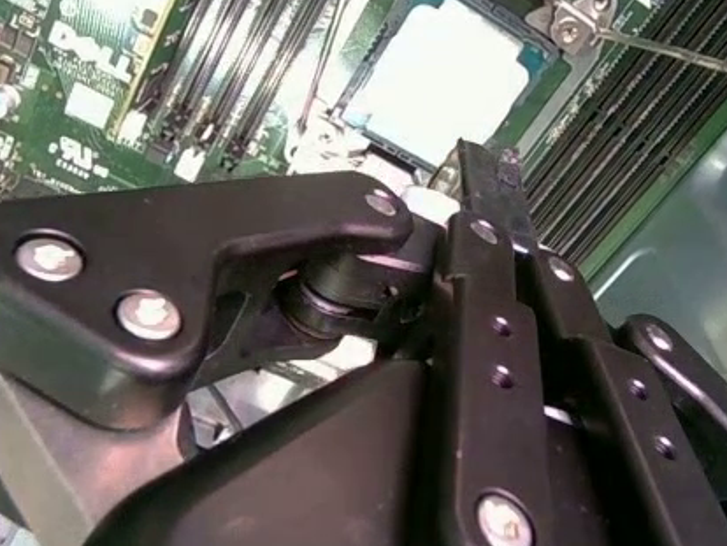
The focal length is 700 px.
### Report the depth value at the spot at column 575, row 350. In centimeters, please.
10.0 centimeters

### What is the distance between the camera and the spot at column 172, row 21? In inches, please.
7.5 inches

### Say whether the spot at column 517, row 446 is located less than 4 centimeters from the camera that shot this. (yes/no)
no

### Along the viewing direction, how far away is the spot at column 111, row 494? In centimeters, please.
6.6 centimeters

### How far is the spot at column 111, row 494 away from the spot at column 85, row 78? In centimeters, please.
19.4 centimeters

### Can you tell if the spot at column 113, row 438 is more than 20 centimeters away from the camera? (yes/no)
no

